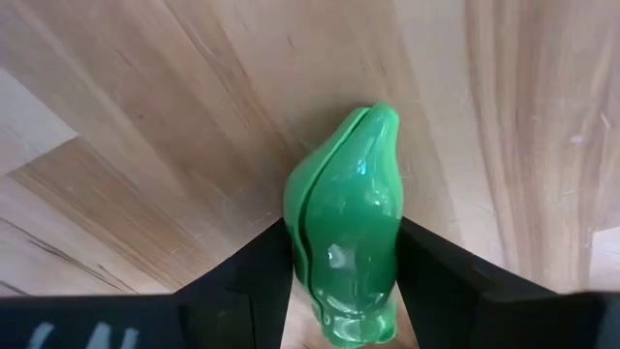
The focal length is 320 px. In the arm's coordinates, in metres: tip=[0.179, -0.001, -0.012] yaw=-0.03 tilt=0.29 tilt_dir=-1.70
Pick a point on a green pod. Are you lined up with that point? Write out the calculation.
Green pod: at (346, 213)
Spot straight below the gripper: (345, 230)
Offset right in the picture ≈ -0.002 m
Offset up in the picture ≈ 0.023 m
Picture right, in the arm's axes = (cos(yaw), sin(yaw)) = (cos(-0.03), sin(-0.03)) = (1.000, -0.030)
Picture up, in the arm's axes = (-sin(yaw), cos(yaw)) = (0.030, 1.000)
Move = offset right × picture right + offset up × picture up = -0.002 × (1.000, -0.030) + 0.023 × (0.030, 1.000) = (-0.001, 0.023) m
Goal = tip + move = (0.179, -0.001) + (-0.001, 0.023) = (0.178, 0.022) m
Length of the move = √((-0.001)² + 0.023²) = 0.023 m
Lined up (within 0.02 m)? 0.023 ≥ 0.02, so no
